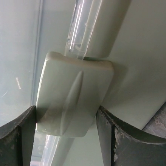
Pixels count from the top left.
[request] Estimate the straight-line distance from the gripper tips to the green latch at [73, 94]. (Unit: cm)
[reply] 3.0 cm
